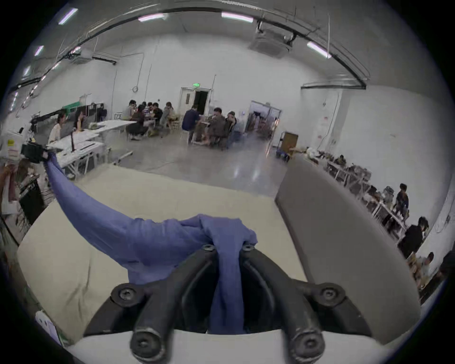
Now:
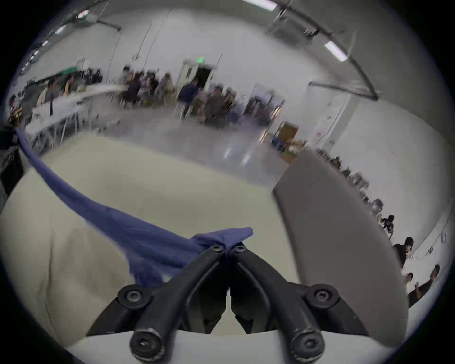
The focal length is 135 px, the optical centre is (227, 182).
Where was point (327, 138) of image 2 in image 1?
[329, 138]
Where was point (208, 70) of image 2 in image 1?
[205, 92]
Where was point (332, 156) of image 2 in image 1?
[336, 155]
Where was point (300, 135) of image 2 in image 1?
[301, 141]
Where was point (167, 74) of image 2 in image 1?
[168, 102]
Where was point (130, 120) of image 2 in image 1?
[141, 150]
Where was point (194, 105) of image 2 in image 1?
[198, 129]
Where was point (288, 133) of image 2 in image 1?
[290, 142]
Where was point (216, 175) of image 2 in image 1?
[225, 191]
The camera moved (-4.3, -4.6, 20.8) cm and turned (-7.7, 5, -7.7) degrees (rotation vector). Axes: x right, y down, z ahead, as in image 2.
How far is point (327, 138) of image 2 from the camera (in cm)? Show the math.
Match in image 1: (329, 138)
Lens distortion: too large to triangulate
Depth ~ 540.2 cm
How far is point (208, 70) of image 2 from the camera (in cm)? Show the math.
Match in image 1: (205, 92)
Lens distortion: too large to triangulate
Depth ~ 463.0 cm
